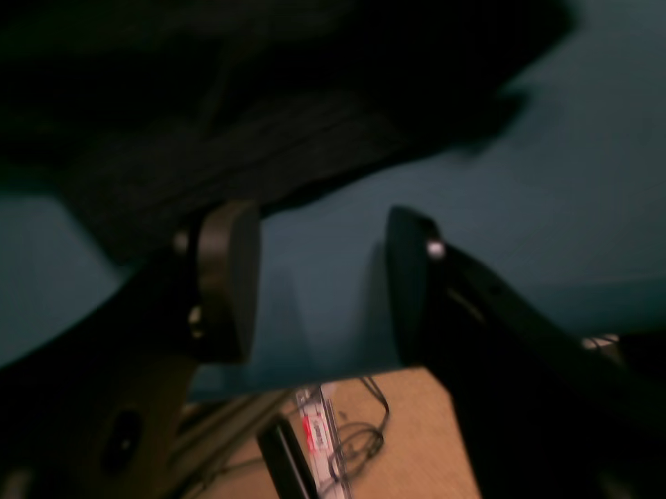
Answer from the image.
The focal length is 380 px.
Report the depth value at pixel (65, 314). about 173 mm
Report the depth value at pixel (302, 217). about 146 mm
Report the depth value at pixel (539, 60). about 126 mm
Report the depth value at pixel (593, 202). about 120 mm
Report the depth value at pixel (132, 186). about 163 mm
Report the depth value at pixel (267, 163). about 150 mm
